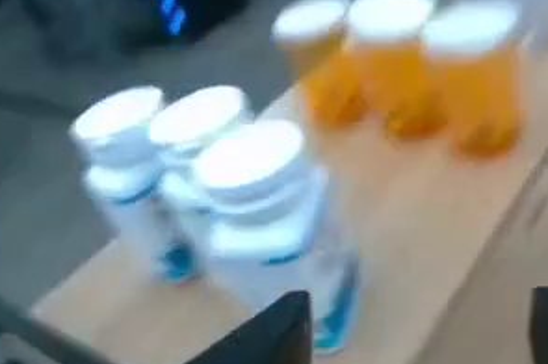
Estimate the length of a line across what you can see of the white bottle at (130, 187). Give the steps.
Actual span: about 8.1 cm
Edges: (113, 95), (145, 263)
Span in pixels = sqrt((145 - 113)^2 + (263 - 95)^2) = 171 px
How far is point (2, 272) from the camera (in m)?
2.059
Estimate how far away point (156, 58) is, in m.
3.187
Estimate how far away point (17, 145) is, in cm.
282.6
